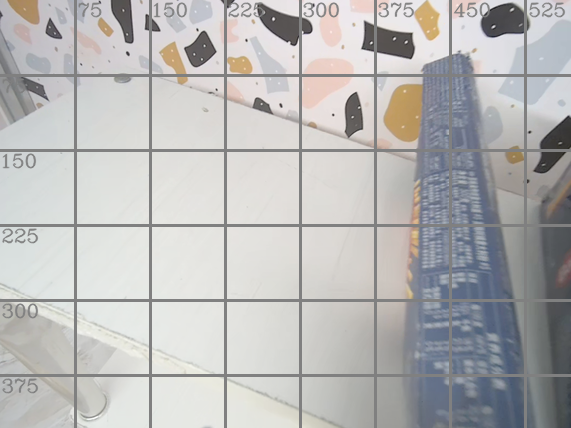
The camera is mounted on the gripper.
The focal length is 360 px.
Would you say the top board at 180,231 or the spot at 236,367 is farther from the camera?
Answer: top board at 180,231
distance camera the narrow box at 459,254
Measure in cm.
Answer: 13.4
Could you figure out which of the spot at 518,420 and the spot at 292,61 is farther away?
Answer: spot at 292,61
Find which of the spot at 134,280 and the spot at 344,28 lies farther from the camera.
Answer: spot at 344,28
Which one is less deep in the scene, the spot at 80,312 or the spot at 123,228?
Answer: spot at 80,312
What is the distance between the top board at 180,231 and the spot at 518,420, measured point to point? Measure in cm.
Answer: 17.6
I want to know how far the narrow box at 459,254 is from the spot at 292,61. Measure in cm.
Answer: 32.0
